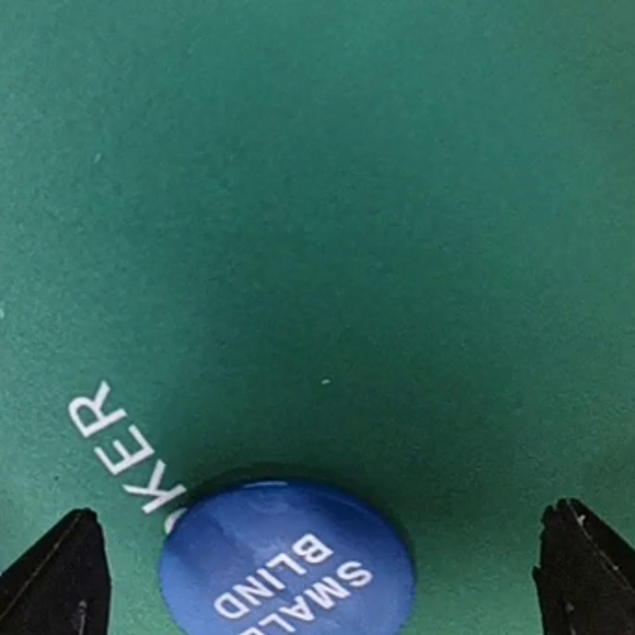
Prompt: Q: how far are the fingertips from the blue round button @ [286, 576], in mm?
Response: Approx. 21 millimeters.

